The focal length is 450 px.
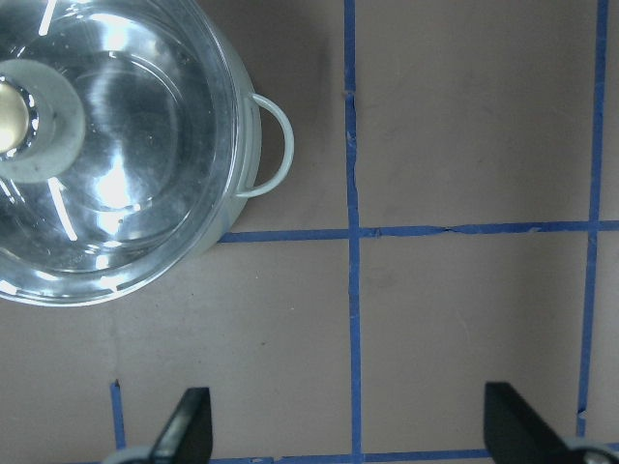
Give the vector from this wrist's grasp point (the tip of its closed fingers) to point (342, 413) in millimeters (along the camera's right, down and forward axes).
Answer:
(20, 128, 301)

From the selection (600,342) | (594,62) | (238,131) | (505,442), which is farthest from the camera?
(600,342)

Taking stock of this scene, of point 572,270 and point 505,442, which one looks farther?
point 572,270

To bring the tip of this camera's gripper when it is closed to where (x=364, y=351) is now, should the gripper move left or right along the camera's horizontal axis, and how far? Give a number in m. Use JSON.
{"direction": "right", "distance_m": 0.041}

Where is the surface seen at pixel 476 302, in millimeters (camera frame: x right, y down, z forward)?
(164, 70, 447)

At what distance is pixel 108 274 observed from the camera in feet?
1.02

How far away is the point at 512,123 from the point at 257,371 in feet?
1.13

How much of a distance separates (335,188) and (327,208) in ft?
0.07

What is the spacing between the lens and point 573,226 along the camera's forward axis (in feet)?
1.44

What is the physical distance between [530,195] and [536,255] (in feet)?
0.20

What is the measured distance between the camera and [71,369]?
0.45 meters

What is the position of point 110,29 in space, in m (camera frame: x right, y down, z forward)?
(-0.155, -0.157, 0.346)

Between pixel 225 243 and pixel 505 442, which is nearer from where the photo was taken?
pixel 505 442

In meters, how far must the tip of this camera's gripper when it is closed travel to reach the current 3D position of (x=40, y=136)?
0.21

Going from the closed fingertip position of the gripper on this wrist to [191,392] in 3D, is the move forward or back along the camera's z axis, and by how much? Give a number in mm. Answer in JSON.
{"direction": "back", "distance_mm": 20}

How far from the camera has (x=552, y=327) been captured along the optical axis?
0.45m

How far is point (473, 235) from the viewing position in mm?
438

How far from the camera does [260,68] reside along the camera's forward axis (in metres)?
0.41

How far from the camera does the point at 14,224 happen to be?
0.33 m

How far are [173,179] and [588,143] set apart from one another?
0.39m

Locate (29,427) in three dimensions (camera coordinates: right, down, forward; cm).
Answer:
(-29.0, 20.1, 45.9)

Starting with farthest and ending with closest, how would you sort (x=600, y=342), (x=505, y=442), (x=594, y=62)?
(x=600, y=342) → (x=594, y=62) → (x=505, y=442)

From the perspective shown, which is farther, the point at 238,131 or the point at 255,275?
the point at 255,275

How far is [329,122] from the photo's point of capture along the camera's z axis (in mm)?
421

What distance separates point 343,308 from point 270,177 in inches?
5.82

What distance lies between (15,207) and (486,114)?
1.334ft

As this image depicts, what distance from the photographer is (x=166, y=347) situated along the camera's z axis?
449 millimetres
